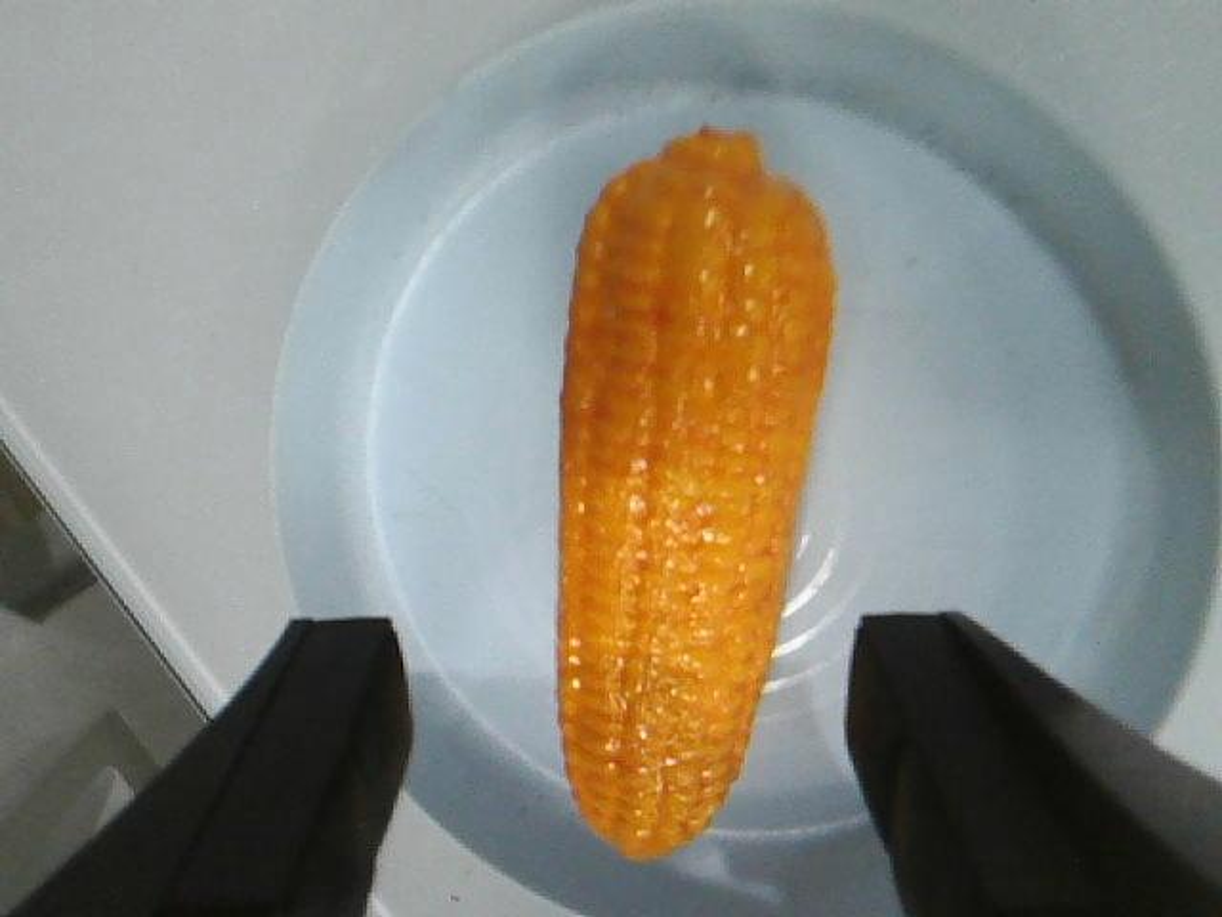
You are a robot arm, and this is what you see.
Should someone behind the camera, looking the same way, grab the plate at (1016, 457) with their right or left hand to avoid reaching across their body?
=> Right.
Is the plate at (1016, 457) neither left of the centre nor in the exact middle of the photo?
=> Yes.
